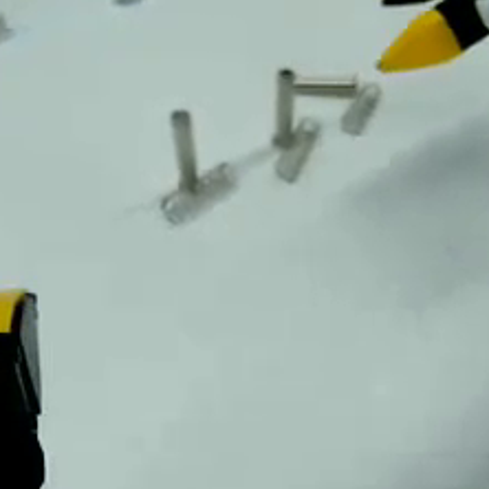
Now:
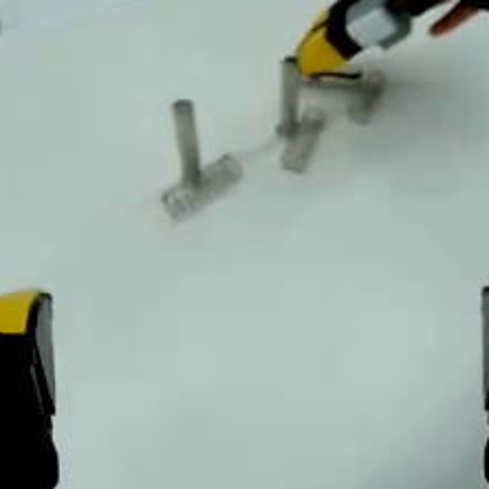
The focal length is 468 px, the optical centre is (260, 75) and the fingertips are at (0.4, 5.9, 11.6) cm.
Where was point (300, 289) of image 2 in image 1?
[292, 293]
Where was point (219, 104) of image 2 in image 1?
[216, 114]
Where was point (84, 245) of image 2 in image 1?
[83, 249]
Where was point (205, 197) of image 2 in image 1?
[201, 203]
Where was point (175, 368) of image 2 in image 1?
[167, 367]
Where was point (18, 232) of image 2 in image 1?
[19, 235]
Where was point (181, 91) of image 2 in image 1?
[180, 101]
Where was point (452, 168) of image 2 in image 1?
[445, 179]
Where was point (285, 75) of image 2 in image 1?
[280, 87]
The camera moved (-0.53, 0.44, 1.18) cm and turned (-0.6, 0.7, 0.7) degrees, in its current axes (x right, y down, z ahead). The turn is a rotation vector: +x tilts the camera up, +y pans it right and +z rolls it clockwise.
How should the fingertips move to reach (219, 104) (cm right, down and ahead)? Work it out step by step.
Match in image 1: (216, 114)
Lens distortion: small
Without the rotation = (216, 114) rotated by (0.6, -0.7, -0.7) degrees = (211, 110)
Shift in x = 211 - 219 = -8 px, too small to triangulate
Depth ≈ 35.1 cm
Right of the camera = (x - centre x) × depth / focal length = (219 - 260) × 35.1 / 468 = -3.1 cm
Down from the camera = (y - centre y) × depth / focal length = (104 - 75) × 35.1 / 468 = 2.2 cm
Offset = (right, down, depth) - fingertips = (-3.1, 2.2, 35.1) - (0.4, 5.9, 11.6) = (-3.5, -3.7, 23.5) cm
Would closing now pinch that exact spot? no
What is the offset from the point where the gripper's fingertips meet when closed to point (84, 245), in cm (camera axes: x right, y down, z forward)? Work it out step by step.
Match in image 1: (83, 249)
Lens distortion: too large to triangulate
Depth ≈ 23.8 cm
Right of the camera ≈ -9.9 cm
Down from the camera ≈ 9.6 cm
Offset = (right, down, depth) - fingertips = (-9.9, 9.6, 23.8) - (0.4, 5.9, 11.6) = (-10.3, 3.7, 12.2) cm
Would closing now pinch that exact spot? no
